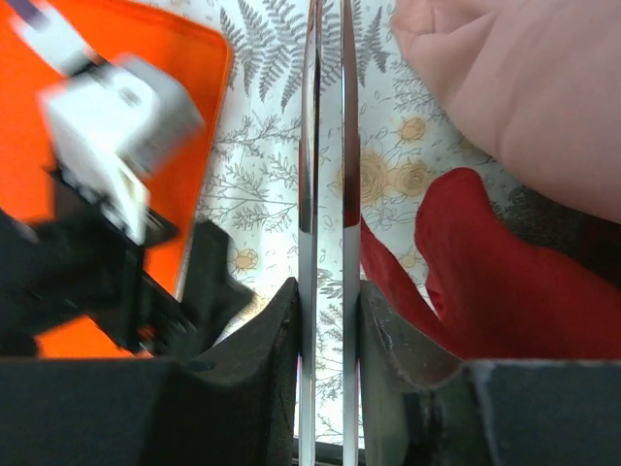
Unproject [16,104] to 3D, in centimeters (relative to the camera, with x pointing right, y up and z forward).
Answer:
(-23.7, 10.4, 35.1)

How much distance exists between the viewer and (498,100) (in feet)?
0.748

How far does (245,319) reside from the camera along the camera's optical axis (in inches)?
14.16

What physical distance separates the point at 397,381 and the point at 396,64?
31.2 centimetres

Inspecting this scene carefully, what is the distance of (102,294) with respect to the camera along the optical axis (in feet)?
0.716

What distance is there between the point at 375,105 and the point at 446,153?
0.227 ft

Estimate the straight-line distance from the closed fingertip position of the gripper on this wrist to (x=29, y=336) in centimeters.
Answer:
13.8

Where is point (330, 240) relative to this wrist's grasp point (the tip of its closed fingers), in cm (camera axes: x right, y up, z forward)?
(0.9, 1.4, 19.9)

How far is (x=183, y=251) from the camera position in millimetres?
360

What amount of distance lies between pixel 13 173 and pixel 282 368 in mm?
378

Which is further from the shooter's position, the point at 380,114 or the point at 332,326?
the point at 332,326

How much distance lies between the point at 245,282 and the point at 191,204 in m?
0.078

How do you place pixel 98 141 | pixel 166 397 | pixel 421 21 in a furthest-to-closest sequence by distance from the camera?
pixel 421 21 > pixel 98 141 > pixel 166 397

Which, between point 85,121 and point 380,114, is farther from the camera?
point 380,114

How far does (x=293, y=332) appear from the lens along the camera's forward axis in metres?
0.095

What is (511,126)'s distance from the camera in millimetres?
220

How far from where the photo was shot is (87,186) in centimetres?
21.4

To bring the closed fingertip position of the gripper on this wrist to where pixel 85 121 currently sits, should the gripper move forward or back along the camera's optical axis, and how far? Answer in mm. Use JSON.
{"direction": "forward", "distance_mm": 25}

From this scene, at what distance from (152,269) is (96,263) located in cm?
15.1

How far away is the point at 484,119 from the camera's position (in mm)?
243

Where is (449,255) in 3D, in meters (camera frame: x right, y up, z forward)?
(0.071, -0.012, 0.209)

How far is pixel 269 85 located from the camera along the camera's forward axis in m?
0.337

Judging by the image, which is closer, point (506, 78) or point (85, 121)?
point (85, 121)

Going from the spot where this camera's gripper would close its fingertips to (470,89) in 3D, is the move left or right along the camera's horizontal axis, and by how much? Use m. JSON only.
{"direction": "right", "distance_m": 0.091}

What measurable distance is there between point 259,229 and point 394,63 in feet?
0.562

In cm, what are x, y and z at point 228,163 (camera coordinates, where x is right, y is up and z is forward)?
(-6.6, 5.6, 34.7)

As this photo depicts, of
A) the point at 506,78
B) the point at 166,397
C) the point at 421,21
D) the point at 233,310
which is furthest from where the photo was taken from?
the point at 421,21
